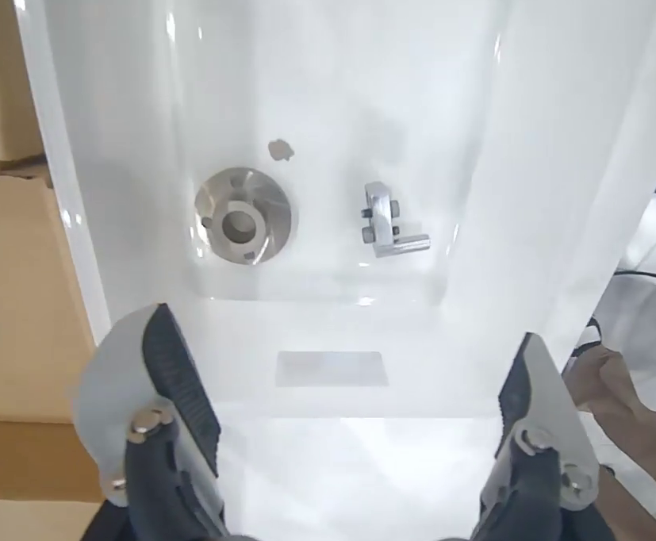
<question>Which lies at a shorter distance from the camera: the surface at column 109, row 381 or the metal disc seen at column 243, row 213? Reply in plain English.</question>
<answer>The surface at column 109, row 381, I think.</answer>
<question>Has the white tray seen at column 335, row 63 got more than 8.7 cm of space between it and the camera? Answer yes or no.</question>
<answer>yes</answer>
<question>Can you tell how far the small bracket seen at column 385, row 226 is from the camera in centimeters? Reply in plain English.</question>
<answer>About 22.6 cm.</answer>
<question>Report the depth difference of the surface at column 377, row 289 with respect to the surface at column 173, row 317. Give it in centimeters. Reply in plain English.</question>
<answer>The surface at column 377, row 289 is farther by 14.9 cm.</answer>
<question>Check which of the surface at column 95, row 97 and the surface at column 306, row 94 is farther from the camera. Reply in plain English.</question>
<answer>Farther: the surface at column 306, row 94</answer>
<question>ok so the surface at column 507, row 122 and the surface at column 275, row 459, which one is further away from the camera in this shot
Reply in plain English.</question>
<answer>The surface at column 275, row 459.</answer>
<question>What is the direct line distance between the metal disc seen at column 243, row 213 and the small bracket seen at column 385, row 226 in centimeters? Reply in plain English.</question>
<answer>roughly 8.1 cm</answer>
